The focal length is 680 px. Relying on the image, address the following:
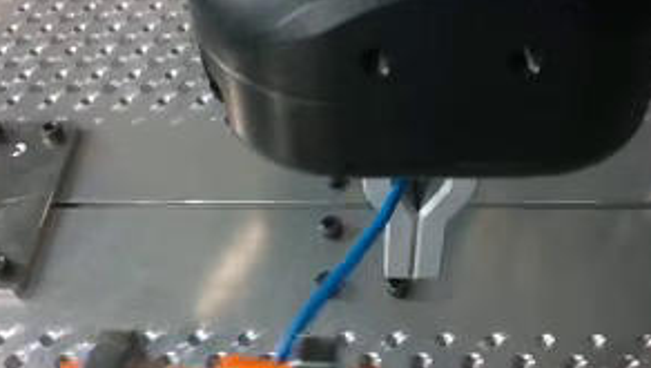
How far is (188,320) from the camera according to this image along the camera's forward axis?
280 mm

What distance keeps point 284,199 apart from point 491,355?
0.119 metres

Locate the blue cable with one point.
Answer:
[328, 293]

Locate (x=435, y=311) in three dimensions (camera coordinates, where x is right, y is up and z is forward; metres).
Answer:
(0.046, -0.053, 0.275)

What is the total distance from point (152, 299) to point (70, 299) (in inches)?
1.37

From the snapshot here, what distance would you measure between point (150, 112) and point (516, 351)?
0.219 m

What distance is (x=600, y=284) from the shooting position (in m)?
0.279

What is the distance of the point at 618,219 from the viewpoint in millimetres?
300

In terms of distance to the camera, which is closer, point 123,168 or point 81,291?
point 81,291

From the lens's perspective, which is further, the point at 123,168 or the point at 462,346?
the point at 123,168

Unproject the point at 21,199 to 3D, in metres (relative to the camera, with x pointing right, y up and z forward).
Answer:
(-0.140, -0.008, 0.322)

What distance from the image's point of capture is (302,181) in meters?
0.325

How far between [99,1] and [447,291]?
28.2 cm

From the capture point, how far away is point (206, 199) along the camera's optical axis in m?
0.321

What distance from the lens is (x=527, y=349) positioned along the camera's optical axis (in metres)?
0.262

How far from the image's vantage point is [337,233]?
0.993 ft

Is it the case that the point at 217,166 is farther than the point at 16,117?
No

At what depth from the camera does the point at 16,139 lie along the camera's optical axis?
347mm
